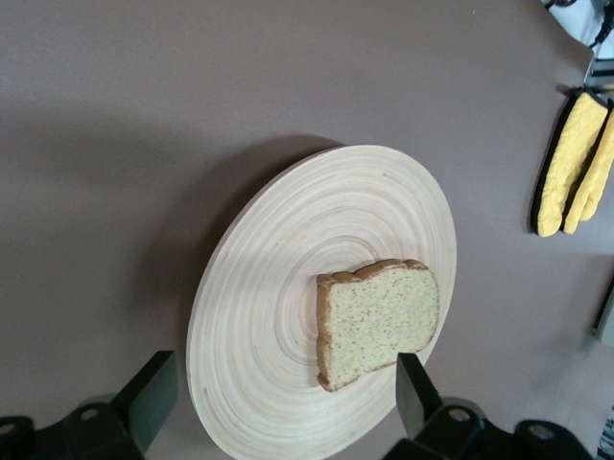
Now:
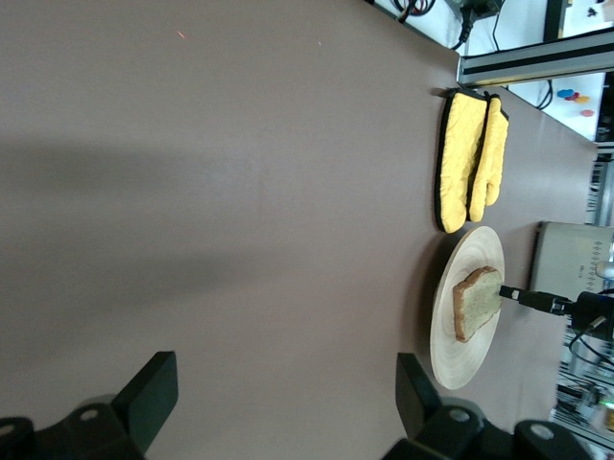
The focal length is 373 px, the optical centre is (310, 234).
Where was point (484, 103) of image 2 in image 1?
[605, 110]
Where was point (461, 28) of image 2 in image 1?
[601, 27]
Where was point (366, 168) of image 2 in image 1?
[484, 148]
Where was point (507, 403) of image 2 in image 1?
hidden
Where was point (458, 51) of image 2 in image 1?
[593, 50]
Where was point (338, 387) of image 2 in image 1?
hidden
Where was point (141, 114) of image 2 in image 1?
[322, 41]
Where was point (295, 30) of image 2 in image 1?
out of view
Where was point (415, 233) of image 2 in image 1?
[510, 228]
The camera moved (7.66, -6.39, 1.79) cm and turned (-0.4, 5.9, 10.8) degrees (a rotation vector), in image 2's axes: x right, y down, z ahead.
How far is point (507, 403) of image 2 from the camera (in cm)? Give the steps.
In image 1: hidden, so can't triangulate
Depth ~ 108.2 cm
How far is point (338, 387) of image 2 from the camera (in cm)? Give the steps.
In image 1: hidden, so can't triangulate
Depth ~ 49.5 cm
